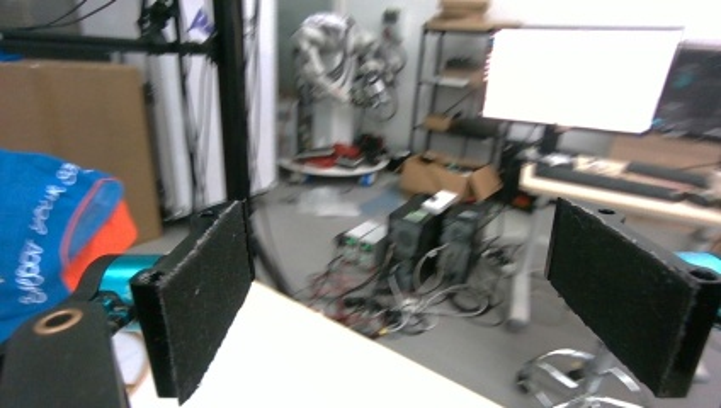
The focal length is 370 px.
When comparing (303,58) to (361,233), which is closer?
(361,233)

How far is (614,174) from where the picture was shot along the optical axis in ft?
4.670

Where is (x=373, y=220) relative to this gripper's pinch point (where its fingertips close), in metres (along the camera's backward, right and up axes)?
(-2.348, 0.076, -0.107)

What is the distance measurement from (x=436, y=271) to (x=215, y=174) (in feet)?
4.201

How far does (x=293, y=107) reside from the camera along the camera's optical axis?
3063 mm

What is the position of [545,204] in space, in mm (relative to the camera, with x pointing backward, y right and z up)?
(-1624, 813, -8)

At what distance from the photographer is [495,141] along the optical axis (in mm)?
2883

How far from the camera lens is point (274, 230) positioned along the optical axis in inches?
87.89

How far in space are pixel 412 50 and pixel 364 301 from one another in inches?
97.59

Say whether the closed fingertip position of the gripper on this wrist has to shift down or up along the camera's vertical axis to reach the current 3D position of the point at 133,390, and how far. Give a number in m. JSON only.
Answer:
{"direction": "down", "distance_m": 0.206}

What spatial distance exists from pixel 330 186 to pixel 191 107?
1.850m

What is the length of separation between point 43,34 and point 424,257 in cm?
146.6

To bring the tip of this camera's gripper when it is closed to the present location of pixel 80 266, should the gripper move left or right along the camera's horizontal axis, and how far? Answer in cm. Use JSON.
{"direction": "left", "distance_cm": 26.5}

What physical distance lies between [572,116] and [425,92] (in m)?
1.979

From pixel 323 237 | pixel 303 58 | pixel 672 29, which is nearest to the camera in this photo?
pixel 672 29

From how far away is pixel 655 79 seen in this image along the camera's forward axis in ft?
4.175

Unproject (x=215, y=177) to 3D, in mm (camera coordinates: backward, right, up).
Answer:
(-2047, -807, 141)

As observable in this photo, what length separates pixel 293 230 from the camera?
2.250 metres

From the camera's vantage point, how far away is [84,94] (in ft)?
5.183

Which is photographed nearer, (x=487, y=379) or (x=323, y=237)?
(x=487, y=379)

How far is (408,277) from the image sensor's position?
1682 mm

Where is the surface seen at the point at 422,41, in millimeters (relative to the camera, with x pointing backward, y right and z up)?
(-2894, 487, 1268)

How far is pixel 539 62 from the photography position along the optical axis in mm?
1415

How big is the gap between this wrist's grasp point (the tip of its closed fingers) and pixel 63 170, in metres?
0.371

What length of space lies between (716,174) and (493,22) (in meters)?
1.987

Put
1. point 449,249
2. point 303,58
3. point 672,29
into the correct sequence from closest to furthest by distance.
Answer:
point 672,29 < point 449,249 < point 303,58

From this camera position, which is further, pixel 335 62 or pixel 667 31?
pixel 335 62
